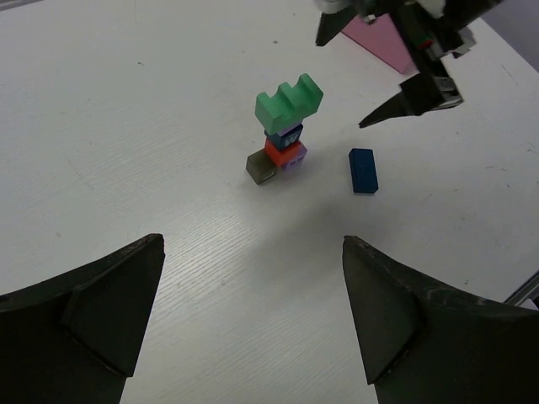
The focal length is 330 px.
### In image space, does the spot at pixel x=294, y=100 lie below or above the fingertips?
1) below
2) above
2

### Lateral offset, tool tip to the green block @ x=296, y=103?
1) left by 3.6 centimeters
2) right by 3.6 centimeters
2

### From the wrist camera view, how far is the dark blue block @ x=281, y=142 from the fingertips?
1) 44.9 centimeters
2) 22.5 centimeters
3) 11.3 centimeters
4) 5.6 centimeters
2

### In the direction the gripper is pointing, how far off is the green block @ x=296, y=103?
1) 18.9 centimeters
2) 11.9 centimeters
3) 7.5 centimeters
1

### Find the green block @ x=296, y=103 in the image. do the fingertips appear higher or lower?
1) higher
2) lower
2

